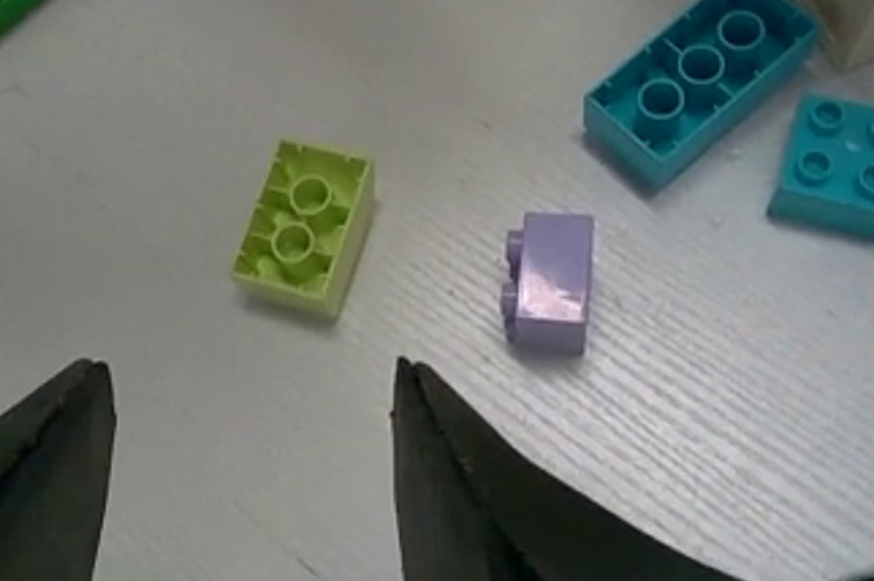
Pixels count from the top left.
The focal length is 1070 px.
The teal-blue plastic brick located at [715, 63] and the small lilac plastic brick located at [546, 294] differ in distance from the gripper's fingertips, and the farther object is the teal-blue plastic brick.
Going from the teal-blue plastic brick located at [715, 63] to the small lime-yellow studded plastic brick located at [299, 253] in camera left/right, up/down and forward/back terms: 12 cm to the left, 6 cm down and 2 cm forward.
